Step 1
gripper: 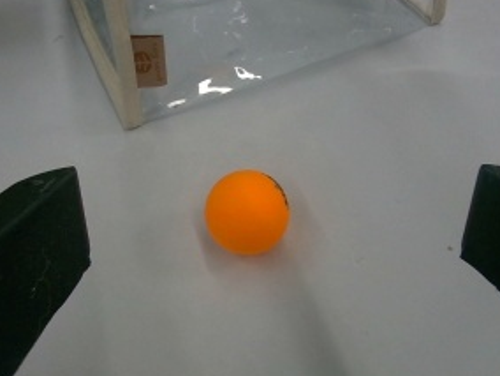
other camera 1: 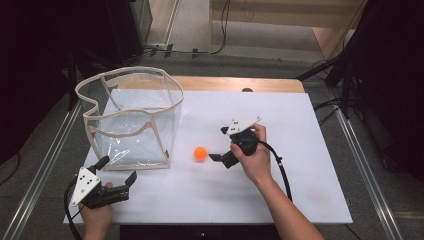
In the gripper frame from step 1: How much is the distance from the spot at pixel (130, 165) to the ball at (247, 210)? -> approx 9.5 cm
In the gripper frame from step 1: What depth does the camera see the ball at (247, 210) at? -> Roughly 16.7 cm from the viewpoint.
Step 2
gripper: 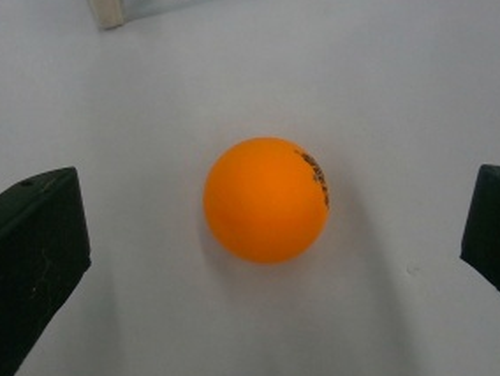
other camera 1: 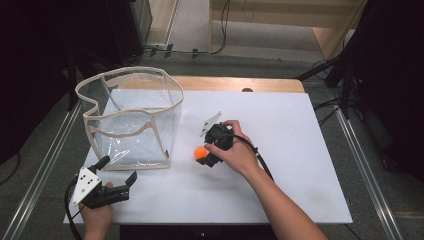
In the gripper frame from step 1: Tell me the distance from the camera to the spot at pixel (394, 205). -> I'd say 20.6 cm.
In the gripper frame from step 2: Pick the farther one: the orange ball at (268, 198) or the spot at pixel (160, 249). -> The more distant is the spot at pixel (160, 249).
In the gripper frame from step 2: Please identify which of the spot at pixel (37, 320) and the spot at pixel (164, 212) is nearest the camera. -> The spot at pixel (37, 320) is closer to the camera.
